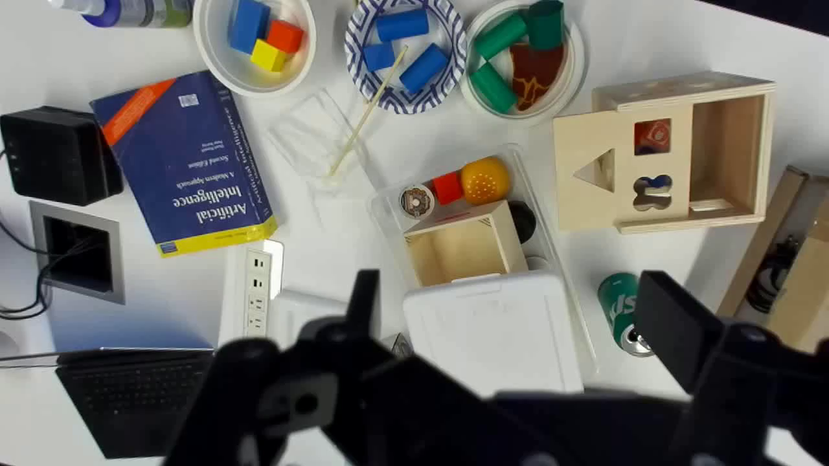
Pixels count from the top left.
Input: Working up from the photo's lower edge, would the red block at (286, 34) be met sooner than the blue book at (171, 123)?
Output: No
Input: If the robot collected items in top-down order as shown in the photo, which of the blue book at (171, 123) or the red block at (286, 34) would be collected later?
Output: The blue book
